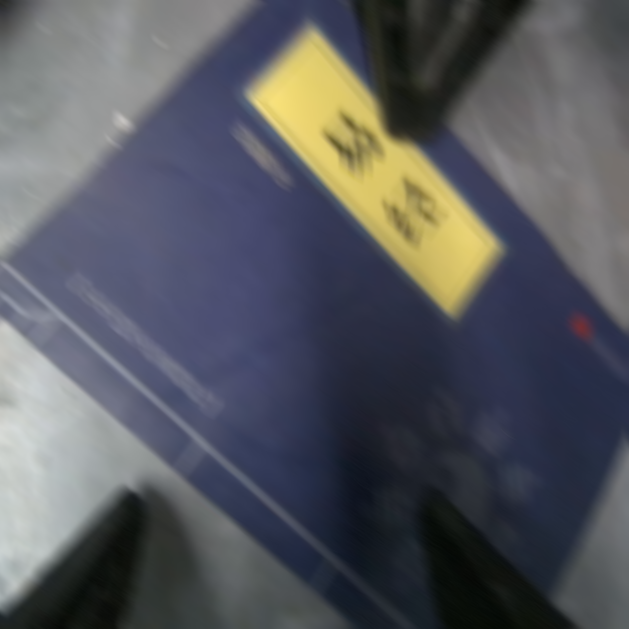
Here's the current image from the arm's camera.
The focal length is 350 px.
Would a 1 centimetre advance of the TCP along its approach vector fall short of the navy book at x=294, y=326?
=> Yes.
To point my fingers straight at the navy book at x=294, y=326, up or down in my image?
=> Up.
